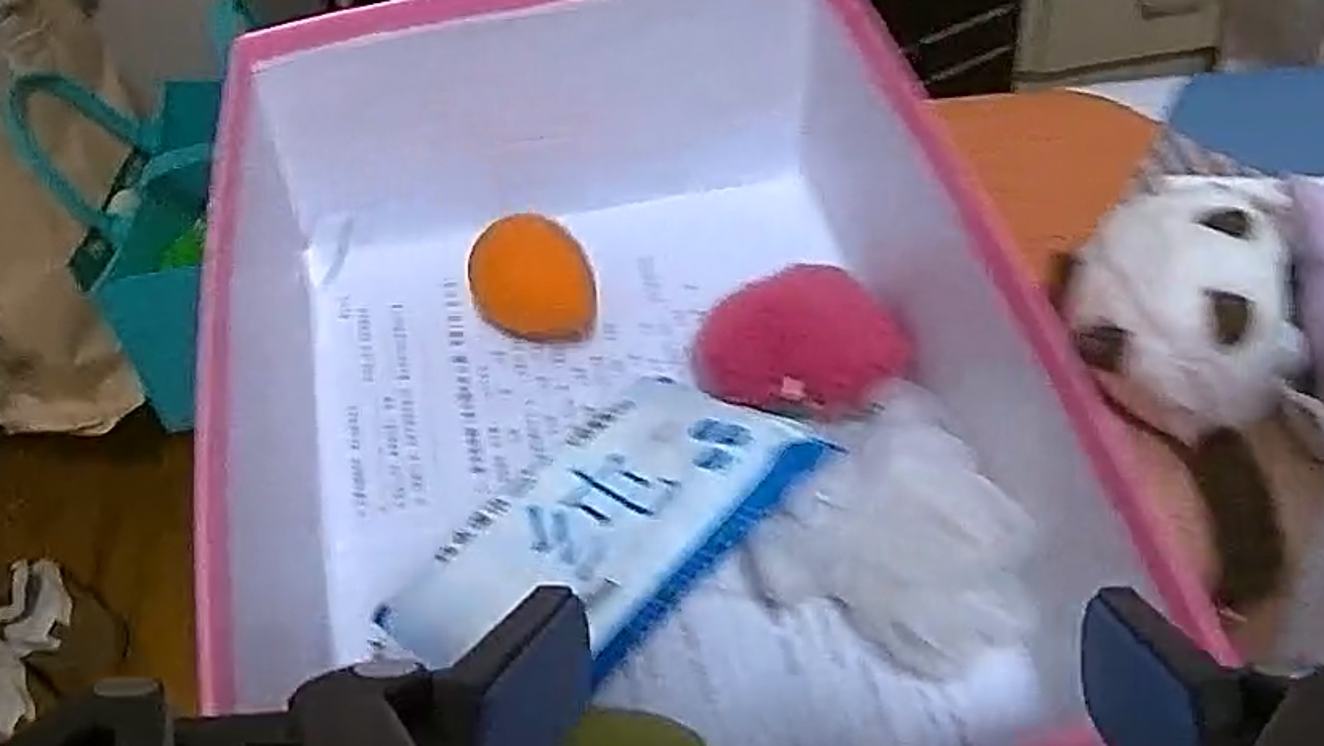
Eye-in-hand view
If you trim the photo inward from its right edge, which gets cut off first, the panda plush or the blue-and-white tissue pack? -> The panda plush.
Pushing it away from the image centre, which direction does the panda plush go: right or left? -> Right.
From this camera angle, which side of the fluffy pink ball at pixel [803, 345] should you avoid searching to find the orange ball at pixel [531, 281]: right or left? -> Right.
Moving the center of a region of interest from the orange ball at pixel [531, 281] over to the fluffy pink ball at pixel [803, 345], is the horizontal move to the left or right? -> Right.
